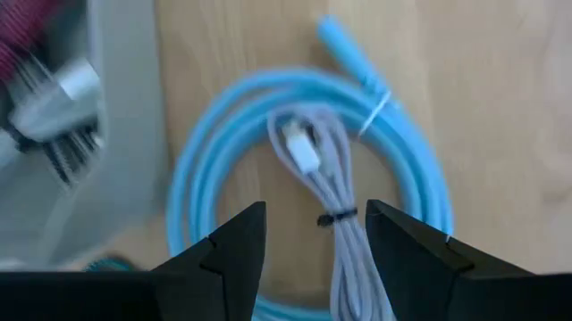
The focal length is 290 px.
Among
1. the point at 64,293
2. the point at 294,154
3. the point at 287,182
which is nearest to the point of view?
the point at 64,293

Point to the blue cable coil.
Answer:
(201, 160)

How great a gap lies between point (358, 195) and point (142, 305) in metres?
0.130

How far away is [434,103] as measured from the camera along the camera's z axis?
15.2 cm

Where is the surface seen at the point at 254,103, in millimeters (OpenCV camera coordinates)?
(-17, -29, 142)

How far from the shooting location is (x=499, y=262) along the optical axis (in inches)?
2.42

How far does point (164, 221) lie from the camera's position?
0.529 feet

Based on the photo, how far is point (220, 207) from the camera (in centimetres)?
15.9

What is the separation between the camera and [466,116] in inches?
5.93

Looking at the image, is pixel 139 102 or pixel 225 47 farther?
pixel 225 47

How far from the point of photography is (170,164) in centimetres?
16.1

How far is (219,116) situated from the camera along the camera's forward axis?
0.146 meters

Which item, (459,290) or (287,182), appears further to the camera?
(287,182)

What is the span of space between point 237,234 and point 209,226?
0.230ft

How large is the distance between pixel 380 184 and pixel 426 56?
73mm

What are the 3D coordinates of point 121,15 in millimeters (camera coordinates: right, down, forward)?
(-77, -69, 133)

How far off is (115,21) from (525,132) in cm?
20.5

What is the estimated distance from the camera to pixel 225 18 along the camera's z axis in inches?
6.38
